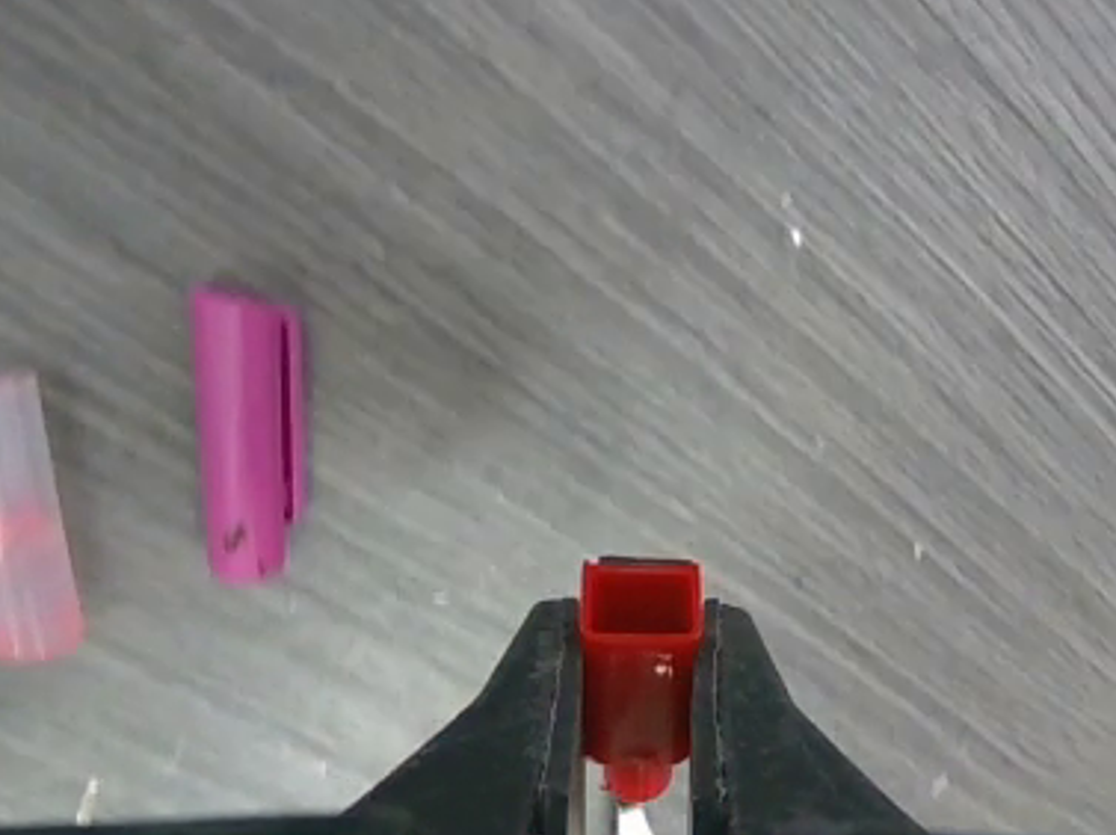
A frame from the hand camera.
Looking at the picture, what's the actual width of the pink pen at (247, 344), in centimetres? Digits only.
1.4
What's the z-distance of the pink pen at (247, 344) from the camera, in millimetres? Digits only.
156
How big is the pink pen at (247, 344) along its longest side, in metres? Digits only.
0.040
